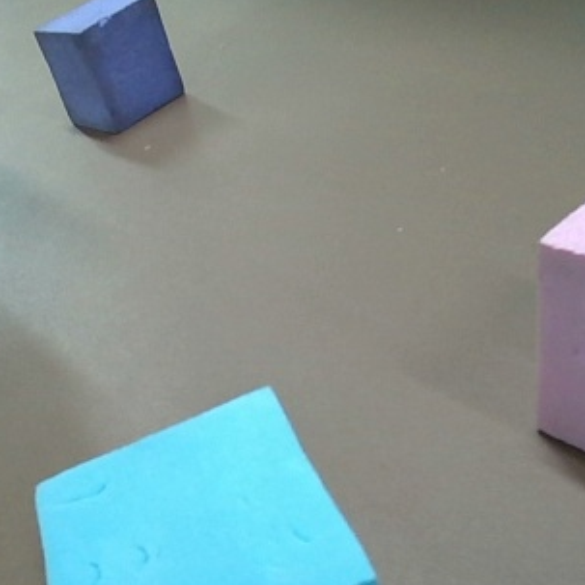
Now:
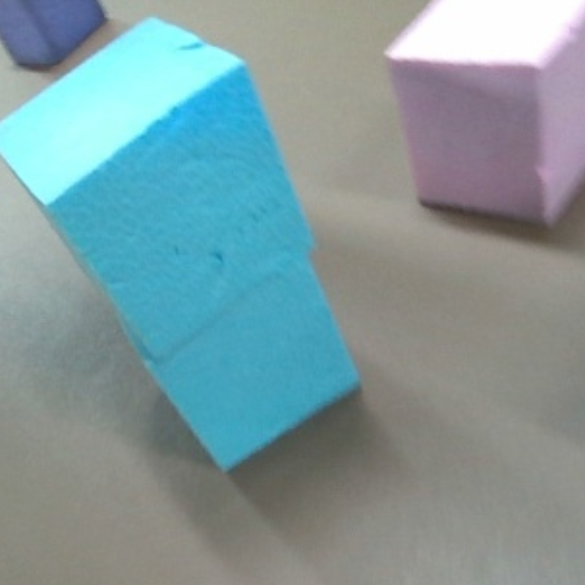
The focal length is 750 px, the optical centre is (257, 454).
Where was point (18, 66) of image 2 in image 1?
[74, 128]
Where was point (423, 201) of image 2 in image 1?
[544, 433]
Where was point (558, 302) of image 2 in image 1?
out of view
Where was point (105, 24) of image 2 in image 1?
[181, 100]
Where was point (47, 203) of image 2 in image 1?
moved
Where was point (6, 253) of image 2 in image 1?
out of view
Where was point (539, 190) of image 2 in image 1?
out of view
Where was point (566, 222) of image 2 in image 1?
out of view
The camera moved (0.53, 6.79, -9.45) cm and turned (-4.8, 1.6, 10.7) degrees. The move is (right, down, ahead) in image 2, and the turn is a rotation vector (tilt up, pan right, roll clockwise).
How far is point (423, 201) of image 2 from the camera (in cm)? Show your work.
Same point in image 1: (544, 433)
Lens distortion: small
With the camera's turn undone = (544, 433) rotated by (4.8, -1.6, -10.7) degrees = (508, 320)
Parallax in y = 320 - 201 = 119 px
Pixels from centre = 320 - 454 = -134 px
Depth = (focal length × move down - pixels from centre × move ahead) / parallax = (750 × 6.79 - (-134) × (-9.45)) / 119 = (5092.5 - 1266.3) / 119 = 3826.2 / 119 = 32.2 cm
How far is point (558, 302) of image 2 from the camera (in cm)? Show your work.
Same point in image 1: out of view, so can't triangulate
Estimated depth ≈ 26.6 cm
